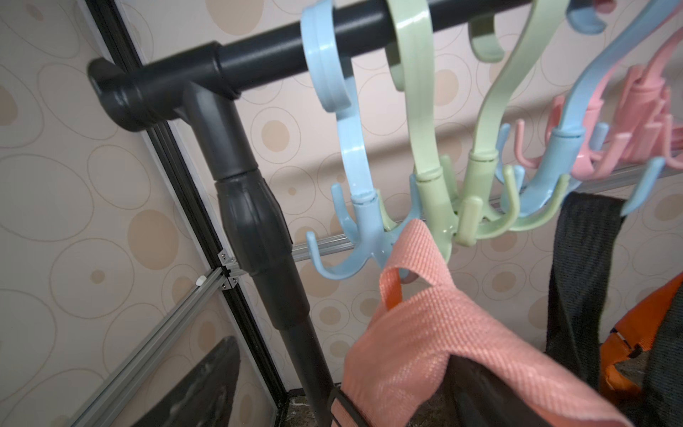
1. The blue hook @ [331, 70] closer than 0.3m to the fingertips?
yes
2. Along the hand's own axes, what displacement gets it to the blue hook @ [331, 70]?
left 0.003m, up 0.093m and forward 0.060m
